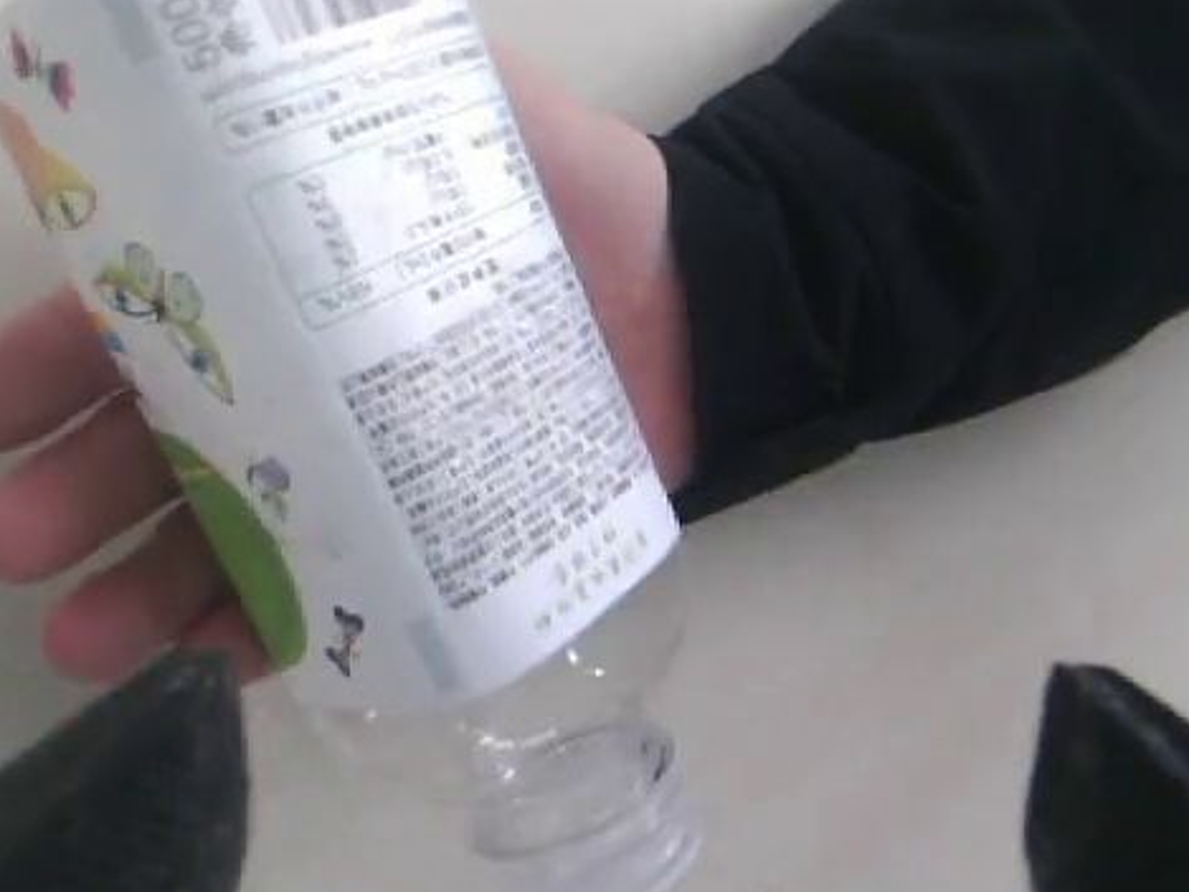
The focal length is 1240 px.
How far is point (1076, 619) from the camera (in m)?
0.39
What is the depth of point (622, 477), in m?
0.17
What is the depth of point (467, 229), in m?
0.16
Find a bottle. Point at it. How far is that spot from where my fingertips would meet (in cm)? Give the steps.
Where the fingertips would meet: pixel (659, 749), depth ~ 12.0 cm
Bottle: pixel (346, 297), depth ~ 15.0 cm
Forward = object depth - fingertip depth = 15.0 - 12.0 = 3.0 cm
Right of the fingertips ~ -3.7 cm
Down from the fingertips ~ -4.6 cm
Straight-line distance = sqrt(forward**2 + right**2 + down**2) = sqrt(3.0**2 + (-3.7)**2 + (-4.6)**2) = 6.6 cm
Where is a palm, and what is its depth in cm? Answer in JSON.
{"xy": [599, 247], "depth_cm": 21.8}
